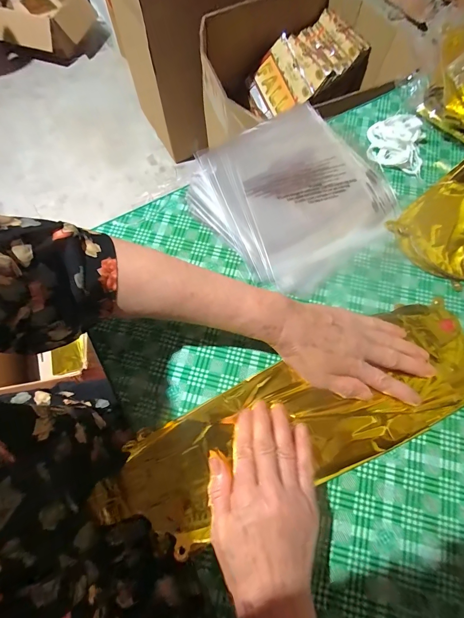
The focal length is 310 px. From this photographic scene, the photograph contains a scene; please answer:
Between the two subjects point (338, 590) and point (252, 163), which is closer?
point (338, 590)

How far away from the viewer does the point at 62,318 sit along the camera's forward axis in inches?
10.48

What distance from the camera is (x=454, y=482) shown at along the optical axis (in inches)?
12.24

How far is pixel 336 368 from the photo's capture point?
1.060ft

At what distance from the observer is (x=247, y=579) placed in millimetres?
243

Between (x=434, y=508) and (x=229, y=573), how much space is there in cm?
20.9

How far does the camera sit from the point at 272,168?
1.426ft

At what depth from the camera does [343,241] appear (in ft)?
1.321

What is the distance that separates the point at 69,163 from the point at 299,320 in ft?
4.828

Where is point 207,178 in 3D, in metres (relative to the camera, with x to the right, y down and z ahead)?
(-0.034, -0.184, 0.432)

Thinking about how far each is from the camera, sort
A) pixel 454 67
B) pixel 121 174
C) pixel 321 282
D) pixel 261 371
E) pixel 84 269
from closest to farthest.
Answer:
pixel 84 269 → pixel 261 371 → pixel 321 282 → pixel 454 67 → pixel 121 174

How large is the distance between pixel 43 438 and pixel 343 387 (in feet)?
0.949

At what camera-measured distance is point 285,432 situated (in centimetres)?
31.1

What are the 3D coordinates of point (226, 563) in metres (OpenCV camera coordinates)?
(-0.005, 0.213, 0.257)

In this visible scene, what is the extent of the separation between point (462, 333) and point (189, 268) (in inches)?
12.79

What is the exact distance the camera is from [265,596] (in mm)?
236

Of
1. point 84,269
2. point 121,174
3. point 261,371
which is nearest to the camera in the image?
point 84,269

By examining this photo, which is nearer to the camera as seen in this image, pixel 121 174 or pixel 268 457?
pixel 268 457

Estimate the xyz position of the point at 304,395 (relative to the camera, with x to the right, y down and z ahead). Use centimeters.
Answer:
(8.0, 9.6, 34.2)

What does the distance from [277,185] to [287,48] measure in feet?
2.422

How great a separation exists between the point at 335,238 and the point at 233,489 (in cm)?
31.5

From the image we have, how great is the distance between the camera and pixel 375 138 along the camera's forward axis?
0.451 m
